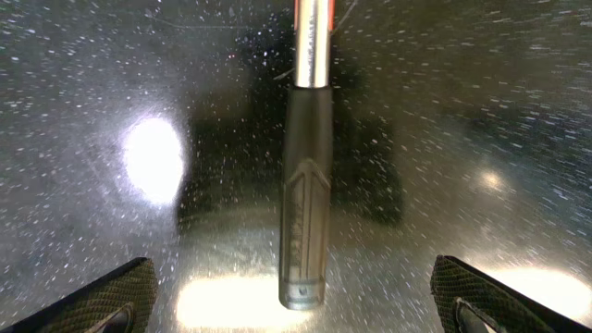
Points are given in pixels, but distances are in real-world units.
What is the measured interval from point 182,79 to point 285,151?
3.9 cm

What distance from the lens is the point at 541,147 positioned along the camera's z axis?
0.106 m

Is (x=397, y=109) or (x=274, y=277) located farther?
(x=274, y=277)

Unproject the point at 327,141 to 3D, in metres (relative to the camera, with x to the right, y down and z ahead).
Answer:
(0.011, -0.009, 0.099)

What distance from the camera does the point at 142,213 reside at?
10.8cm

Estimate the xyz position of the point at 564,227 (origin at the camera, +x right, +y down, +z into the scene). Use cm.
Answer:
(10.5, 2.2, 11.7)

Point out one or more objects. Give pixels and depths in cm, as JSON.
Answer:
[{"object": "hammer", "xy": [305, 203], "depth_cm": 10.1}]

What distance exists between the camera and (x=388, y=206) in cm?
11.1

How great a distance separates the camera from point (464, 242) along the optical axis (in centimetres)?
11.8

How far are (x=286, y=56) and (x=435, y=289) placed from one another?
8.8 centimetres

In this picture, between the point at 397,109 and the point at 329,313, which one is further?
the point at 329,313

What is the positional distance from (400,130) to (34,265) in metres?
0.143

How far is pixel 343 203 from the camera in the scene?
11.0 centimetres

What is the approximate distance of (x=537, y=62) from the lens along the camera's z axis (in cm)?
9.6

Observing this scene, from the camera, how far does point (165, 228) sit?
0.111 m

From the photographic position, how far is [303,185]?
0.099 meters
